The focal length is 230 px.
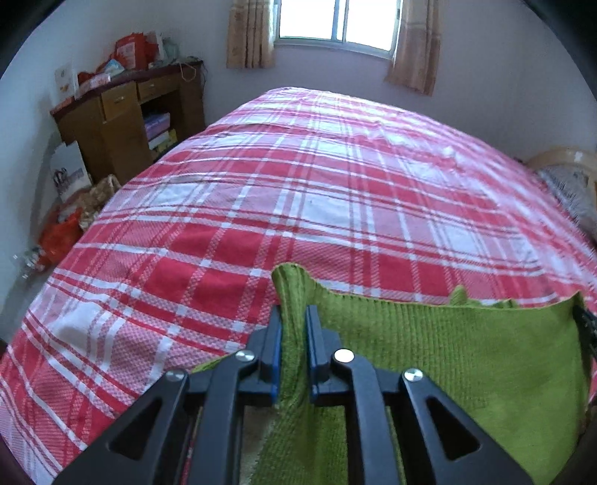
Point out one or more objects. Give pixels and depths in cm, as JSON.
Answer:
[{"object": "green knit garment", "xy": [447, 354], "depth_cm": 11.7}, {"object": "wooden desk", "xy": [123, 115], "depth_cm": 84.5}, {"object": "bed", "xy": [335, 179], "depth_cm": 26.0}]

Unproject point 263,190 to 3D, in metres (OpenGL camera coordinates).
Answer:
(-0.029, 0.065, -0.228)

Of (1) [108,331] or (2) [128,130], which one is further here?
(2) [128,130]

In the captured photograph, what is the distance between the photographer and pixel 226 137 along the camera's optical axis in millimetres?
345

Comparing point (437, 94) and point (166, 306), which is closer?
point (166, 306)

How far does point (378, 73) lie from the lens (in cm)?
127.8

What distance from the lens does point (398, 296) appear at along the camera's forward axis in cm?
15.6

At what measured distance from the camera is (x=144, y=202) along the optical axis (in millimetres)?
219

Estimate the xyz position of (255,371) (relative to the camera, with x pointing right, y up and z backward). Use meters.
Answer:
(-0.013, -0.043, -0.075)

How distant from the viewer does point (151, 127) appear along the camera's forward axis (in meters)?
1.16

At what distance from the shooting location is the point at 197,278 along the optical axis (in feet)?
0.49

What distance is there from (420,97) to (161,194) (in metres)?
2.00

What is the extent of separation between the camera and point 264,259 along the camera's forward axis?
0.17 m

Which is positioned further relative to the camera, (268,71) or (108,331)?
(268,71)

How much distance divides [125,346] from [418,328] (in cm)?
19.0

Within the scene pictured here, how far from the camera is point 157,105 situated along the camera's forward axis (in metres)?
1.30

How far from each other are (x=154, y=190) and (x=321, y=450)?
0.30 metres

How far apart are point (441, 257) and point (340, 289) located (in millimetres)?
121
